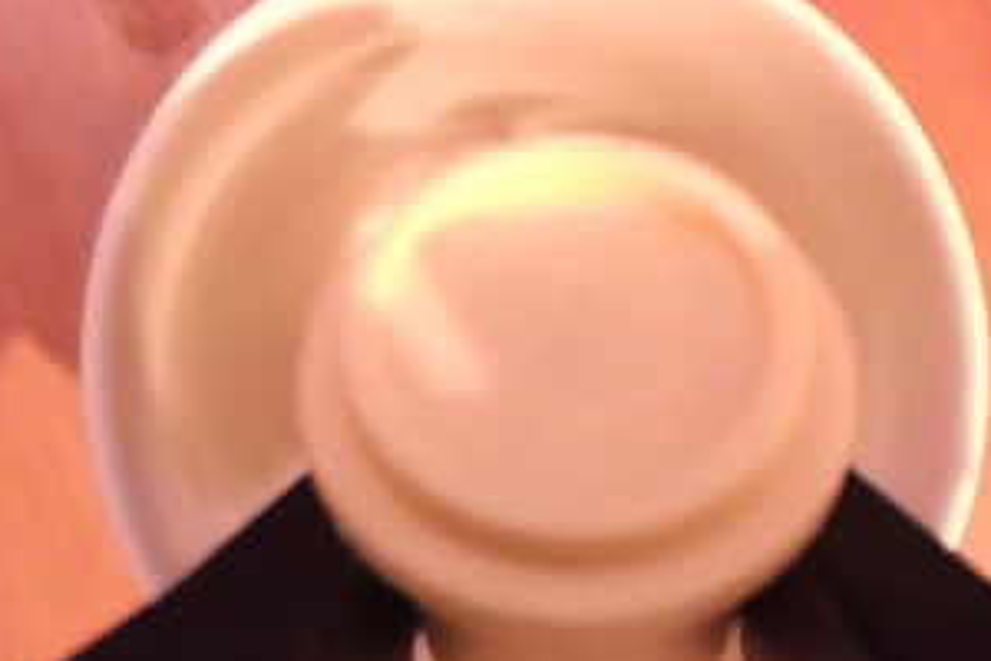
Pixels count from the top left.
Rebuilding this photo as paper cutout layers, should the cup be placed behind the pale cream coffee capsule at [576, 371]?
yes
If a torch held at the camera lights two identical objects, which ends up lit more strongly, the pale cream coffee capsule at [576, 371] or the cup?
the pale cream coffee capsule
